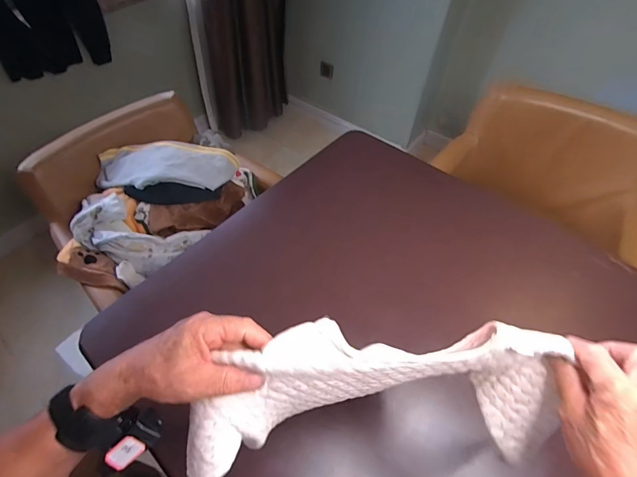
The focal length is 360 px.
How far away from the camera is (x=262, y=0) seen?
201.0 cm

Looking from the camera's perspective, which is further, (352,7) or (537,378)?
(352,7)

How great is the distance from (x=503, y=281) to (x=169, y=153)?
1.013 metres

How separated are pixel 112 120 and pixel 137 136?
3.61 inches

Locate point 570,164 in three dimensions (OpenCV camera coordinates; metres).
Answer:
(0.866, -0.258, 1.358)

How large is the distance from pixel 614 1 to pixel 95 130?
2245 mm

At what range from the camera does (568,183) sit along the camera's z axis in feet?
4.519

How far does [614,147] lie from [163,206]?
1.436 meters

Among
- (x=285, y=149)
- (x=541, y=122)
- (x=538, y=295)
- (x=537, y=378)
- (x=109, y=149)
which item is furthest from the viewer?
(x=285, y=149)

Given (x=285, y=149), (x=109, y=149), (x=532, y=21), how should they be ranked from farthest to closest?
(x=285, y=149)
(x=532, y=21)
(x=109, y=149)

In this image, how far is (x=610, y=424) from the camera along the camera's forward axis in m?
0.329

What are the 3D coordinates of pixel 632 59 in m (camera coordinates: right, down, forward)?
(1.443, -0.834, 1.846)

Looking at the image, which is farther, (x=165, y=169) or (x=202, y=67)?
(x=202, y=67)

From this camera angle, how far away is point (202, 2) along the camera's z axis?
1840 millimetres

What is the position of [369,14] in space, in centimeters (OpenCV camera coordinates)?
(28.0, -129.2, 211.8)

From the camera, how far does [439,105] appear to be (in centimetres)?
222.6

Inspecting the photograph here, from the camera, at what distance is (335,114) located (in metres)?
2.522

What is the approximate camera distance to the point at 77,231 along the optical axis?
983mm

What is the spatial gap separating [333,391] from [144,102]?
3.902 ft

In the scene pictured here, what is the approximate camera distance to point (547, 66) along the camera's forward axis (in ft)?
6.492

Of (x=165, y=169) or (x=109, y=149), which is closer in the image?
(x=165, y=169)

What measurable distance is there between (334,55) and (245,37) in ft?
1.871

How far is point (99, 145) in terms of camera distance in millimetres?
1118
